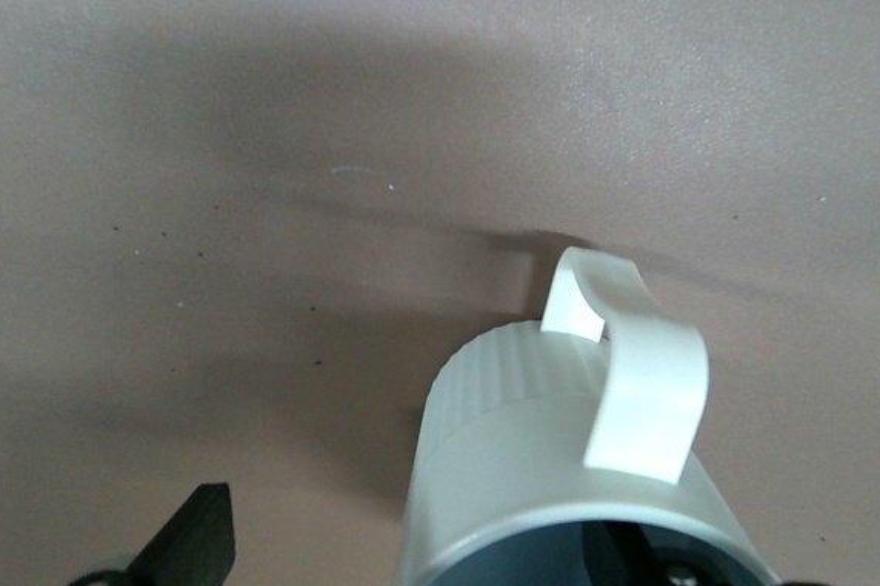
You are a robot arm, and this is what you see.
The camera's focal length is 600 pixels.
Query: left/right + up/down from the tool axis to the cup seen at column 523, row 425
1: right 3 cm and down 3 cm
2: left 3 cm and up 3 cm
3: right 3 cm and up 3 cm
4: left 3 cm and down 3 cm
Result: 3
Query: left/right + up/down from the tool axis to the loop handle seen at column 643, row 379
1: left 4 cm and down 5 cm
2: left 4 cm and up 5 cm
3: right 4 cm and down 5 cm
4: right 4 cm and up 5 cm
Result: 4
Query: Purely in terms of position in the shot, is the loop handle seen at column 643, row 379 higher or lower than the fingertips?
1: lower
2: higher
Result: 2
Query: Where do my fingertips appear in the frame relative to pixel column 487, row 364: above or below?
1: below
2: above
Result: 1
